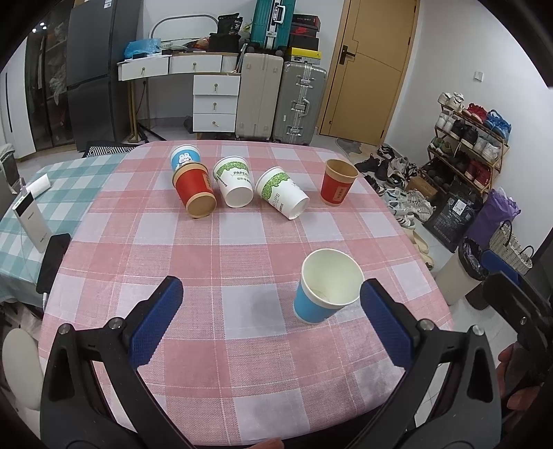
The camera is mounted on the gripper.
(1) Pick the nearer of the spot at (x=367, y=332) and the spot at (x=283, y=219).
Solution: The spot at (x=367, y=332)
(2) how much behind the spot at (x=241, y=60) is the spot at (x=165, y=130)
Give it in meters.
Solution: 0.54 metres
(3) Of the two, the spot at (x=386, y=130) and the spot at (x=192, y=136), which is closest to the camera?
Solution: The spot at (x=192, y=136)
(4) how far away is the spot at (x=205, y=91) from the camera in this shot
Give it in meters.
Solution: 1.34 metres
